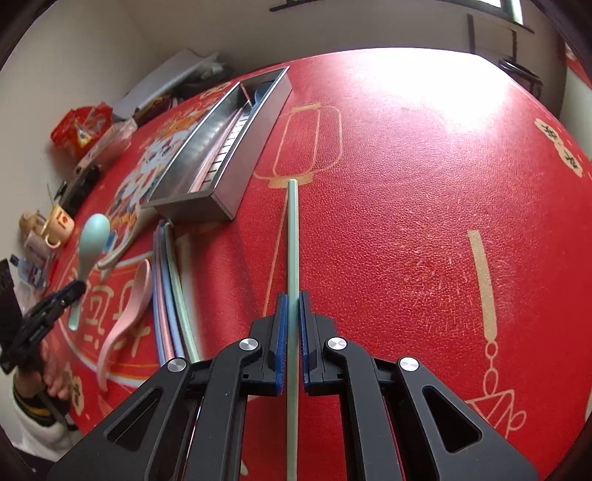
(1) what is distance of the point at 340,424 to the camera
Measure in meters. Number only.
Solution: 0.088
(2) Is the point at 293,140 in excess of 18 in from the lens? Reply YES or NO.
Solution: NO.
